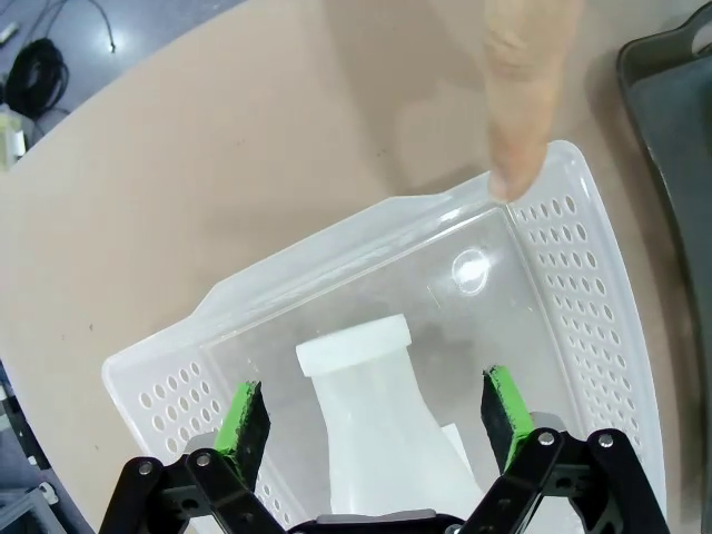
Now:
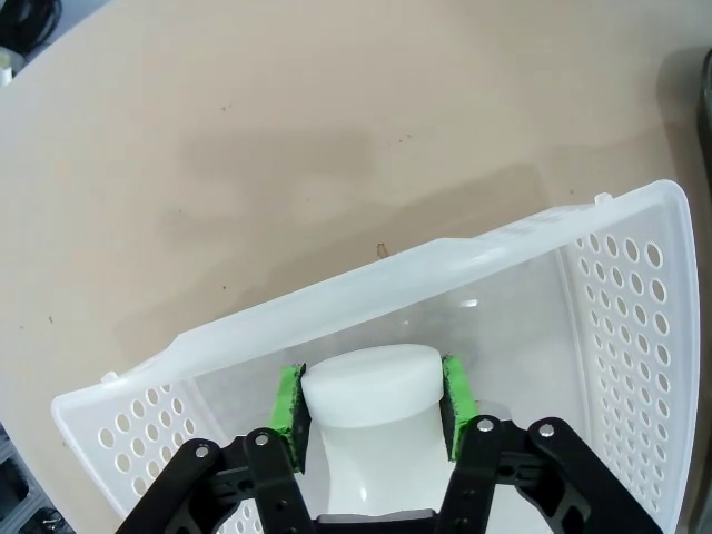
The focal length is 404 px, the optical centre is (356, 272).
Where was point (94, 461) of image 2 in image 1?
[134, 416]
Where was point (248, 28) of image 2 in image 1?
[250, 80]
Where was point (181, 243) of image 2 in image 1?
[206, 251]
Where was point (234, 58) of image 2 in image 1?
[241, 104]
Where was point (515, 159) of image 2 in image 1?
[465, 160]
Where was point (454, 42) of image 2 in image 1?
[407, 77]
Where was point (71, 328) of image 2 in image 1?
[109, 334]
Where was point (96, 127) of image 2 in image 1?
[131, 163]
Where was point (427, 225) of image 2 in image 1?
hidden
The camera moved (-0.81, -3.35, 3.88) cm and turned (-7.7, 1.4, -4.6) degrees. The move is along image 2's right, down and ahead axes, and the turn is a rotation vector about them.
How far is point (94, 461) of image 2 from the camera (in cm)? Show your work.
Same point in image 1: (134, 416)
Lens distortion: too large to triangulate
Depth by eye ≈ 11.1 cm
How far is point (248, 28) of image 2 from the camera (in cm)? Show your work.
Same point in image 1: (250, 80)
Lens distortion: too large to triangulate
Depth by eye ≈ 14.6 cm
